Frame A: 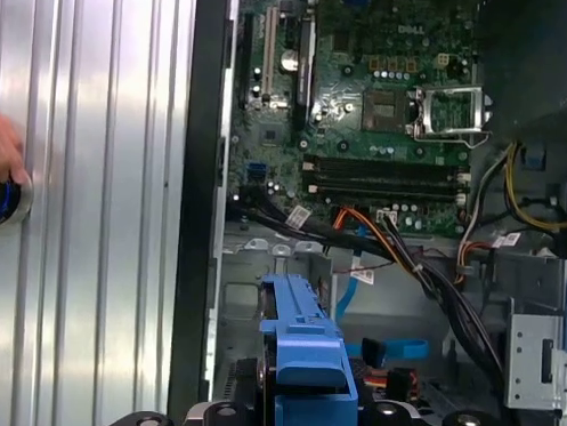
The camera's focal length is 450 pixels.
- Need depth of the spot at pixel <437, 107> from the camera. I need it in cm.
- Approximately 44.5 centimeters
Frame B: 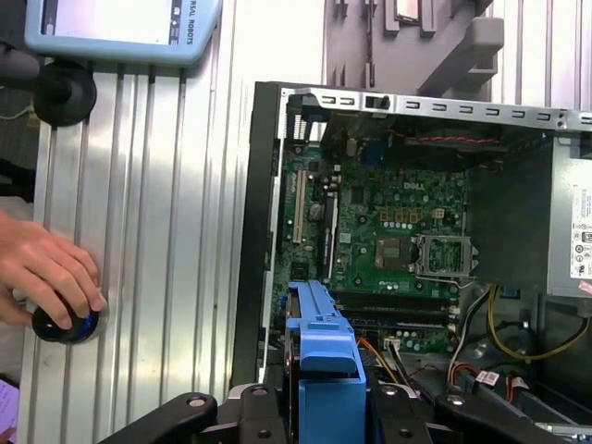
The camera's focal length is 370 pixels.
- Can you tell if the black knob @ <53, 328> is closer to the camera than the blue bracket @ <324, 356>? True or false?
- False
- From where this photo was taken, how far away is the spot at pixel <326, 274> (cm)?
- Approximately 37.4 centimeters
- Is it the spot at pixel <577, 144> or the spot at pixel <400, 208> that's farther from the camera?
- The spot at pixel <400, 208>
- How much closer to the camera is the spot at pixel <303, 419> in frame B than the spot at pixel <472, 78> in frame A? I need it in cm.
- 33.3 centimeters
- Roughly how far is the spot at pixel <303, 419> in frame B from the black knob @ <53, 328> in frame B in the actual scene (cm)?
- Approximately 39.2 centimeters
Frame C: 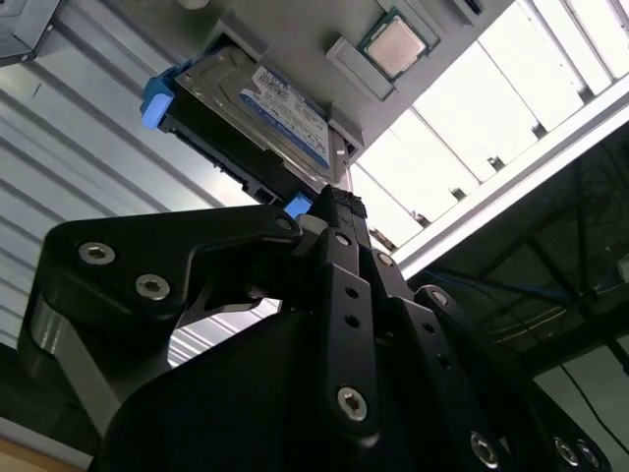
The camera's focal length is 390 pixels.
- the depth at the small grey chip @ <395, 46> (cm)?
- Approximately 26.9 centimeters
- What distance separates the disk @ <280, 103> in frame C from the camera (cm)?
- Approximately 22.8 centimeters
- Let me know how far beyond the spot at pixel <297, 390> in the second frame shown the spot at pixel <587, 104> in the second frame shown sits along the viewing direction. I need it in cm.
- Approximately 35.6 centimeters
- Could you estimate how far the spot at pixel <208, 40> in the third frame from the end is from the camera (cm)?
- Approximately 27.9 centimeters
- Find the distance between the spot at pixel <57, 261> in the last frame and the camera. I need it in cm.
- Approximately 6.9 centimeters
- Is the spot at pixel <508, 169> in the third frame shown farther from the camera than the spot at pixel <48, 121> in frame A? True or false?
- False
